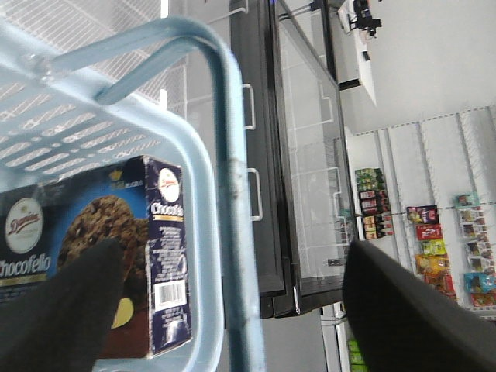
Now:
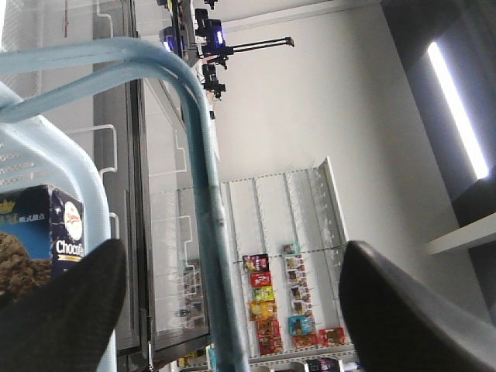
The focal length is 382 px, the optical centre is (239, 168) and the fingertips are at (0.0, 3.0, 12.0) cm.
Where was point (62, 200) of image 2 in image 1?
[157, 168]
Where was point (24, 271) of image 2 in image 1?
[130, 228]
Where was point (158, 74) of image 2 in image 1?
[198, 46]
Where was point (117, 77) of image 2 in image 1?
[172, 54]
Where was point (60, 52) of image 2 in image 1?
[120, 37]
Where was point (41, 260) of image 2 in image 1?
[141, 220]
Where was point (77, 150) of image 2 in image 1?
[176, 120]
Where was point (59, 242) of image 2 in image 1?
[154, 204]
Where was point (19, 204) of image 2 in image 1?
[125, 173]
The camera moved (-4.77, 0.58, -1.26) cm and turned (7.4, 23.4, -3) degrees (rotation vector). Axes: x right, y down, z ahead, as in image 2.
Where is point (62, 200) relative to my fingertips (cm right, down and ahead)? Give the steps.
In image 1: (157, 168)
Lens distortion: small
With the camera's turn undone = (157, 168) rotated by (-7.4, -23.4, 3) degrees = (-37, 213)
Parallax in x = -37 - 62 = -99 px
Pixels from centre = -37 - 239 = -276 px
Depth = (focal length * move right - pixels from centre * move ahead) / parallax = (382 * (-4.77) - (-276) * (-1.26)) / (-99) = (-1822.14 - 347.76) / (-99) = -2169.9 / (-99) = 21.9 cm
Right of the camera = (x - centre x) * depth / focal length = (62 - 239) * 21.9 / 382 = -10.1 cm
Down from the camera = (y - centre y) * depth / focal length = (200 - 168) * 21.9 / 382 = 1.8 cm
Offset = (right, down, depth) - fingertips = (-10.1, 1.8, 21.9) - (0.0, 3.0, 12.0) = (-10.1, -1.2, 9.9) cm
Would closing now pinch that exact spot? no
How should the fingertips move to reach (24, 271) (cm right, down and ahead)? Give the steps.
In image 1: (130, 228)
Lens distortion: small
With the camera's turn undone = (130, 228) rotated by (-7.4, -23.4, 3) degrees = (-88, 290)
Parallax in x = -88 - 24 = -112 px
Pixels from centre = -88 - 239 = -327 px
Depth = (focal length * move right - pixels from centre * move ahead) / parallax = (382 * (-4.77) - (-327) * (-1.26)) / (-112) = (-1822.14 - 412.02) / (-112) = -2234.16 / (-112) = 19.9 cm
Right of the camera = (x - centre x) * depth / focal length = (24 - 239) * 19.9 / 382 = -11.2 cm
Down from the camera = (y - centre y) * depth / focal length = (271 - 168) * 19.9 / 382 = 5.4 cm
Offset = (right, down, depth) - fingertips = (-11.2, 5.4, 19.9) - (0.0, 3.0, 12.0) = (-11.2, 2.4, 7.9) cm
Would closing now pinch that exact spot? no
